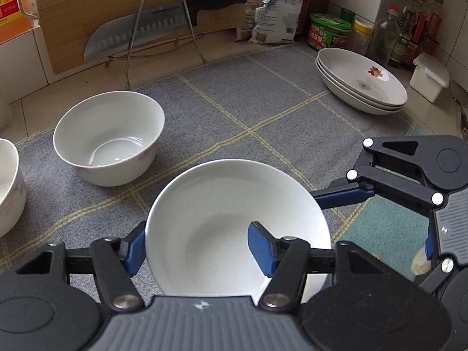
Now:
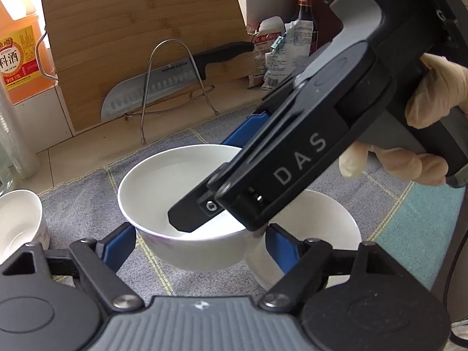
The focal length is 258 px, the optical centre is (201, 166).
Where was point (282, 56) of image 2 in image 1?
[273, 12]
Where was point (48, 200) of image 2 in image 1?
[23, 152]
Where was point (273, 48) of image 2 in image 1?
[264, 4]
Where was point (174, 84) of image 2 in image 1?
[164, 27]
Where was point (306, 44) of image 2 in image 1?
[298, 3]
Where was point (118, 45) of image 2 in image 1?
out of view
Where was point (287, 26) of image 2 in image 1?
out of view
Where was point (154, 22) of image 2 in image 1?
out of view
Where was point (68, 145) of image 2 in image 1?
[44, 94]
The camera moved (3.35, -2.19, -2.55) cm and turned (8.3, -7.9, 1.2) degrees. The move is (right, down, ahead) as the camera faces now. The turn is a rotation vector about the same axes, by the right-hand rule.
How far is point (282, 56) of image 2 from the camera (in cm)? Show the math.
Same point in image 1: (273, 12)
Lens distortion: too large to triangulate
Depth by eye ≈ 49.0 cm
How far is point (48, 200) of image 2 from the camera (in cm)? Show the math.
Same point in image 1: (23, 152)
Lens distortion: too large to triangulate
Depth by eye ≈ 31.1 cm
